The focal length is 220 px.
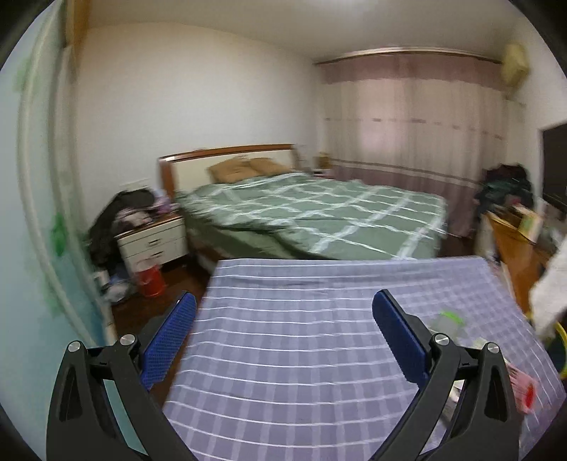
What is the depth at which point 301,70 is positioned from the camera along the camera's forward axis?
107.87 inches

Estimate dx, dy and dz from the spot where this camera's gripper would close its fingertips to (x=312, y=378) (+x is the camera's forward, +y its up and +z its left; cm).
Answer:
(9.3, -14.3, -3.9)

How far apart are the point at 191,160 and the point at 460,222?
10.870 ft

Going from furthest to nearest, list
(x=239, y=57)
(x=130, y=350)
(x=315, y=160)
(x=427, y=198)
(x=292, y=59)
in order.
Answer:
(x=315, y=160)
(x=292, y=59)
(x=239, y=57)
(x=427, y=198)
(x=130, y=350)

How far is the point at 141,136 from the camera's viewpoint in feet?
5.27

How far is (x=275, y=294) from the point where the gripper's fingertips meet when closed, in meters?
0.27

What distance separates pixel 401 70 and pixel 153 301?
3895mm

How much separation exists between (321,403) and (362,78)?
3.60m

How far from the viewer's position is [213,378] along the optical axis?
0.738ft

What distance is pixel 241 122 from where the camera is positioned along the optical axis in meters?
2.36

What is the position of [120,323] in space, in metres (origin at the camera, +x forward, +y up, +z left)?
(1.155, -0.645, 1.153)

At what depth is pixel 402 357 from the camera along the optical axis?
71 millimetres

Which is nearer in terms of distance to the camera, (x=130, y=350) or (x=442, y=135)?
(x=130, y=350)

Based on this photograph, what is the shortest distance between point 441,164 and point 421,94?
99.9 cm

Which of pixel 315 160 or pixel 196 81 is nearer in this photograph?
pixel 196 81

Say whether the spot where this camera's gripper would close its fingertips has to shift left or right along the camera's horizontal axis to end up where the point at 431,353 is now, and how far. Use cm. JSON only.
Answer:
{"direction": "right", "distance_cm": 5.6}

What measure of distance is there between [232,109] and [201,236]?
5.299ft

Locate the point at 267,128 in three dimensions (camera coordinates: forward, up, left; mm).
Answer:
(2651, 1389, 183)

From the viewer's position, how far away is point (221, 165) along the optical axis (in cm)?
217.5

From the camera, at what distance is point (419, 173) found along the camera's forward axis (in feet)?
8.00

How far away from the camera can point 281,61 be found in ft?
8.01

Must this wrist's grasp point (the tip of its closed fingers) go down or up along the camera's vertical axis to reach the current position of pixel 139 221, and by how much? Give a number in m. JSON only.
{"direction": "up", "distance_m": 0.134}

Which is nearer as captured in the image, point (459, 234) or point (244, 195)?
point (244, 195)

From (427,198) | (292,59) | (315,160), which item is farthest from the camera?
(315,160)

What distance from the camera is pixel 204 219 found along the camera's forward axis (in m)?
1.50

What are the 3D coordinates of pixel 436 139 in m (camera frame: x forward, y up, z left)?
(2.119, 1.227, -2.017)

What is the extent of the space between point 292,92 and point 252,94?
0.77m
